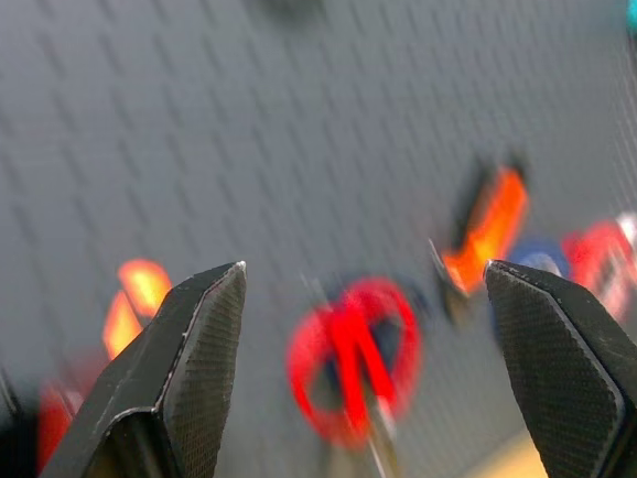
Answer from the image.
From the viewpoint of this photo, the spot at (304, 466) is 0.34 m away.
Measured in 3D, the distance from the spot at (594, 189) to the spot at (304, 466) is 0.45 m.
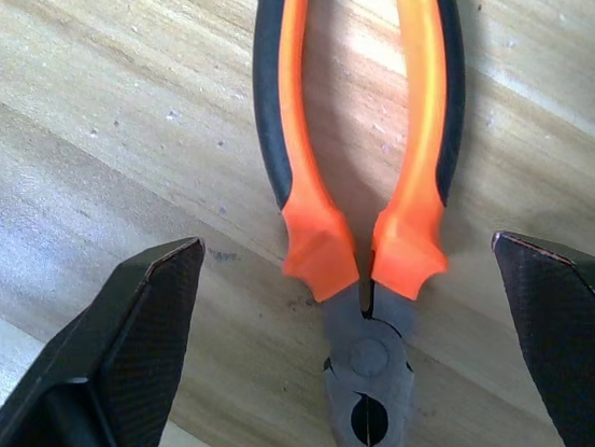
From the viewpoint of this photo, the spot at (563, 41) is 0.11 m away.
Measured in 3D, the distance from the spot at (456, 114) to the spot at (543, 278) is 0.04 m.
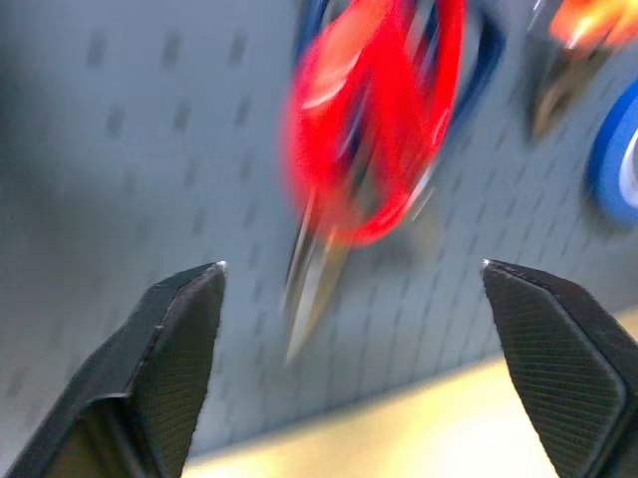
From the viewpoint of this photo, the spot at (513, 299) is 0.09 m away.
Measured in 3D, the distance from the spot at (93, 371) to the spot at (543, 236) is 0.29 m.
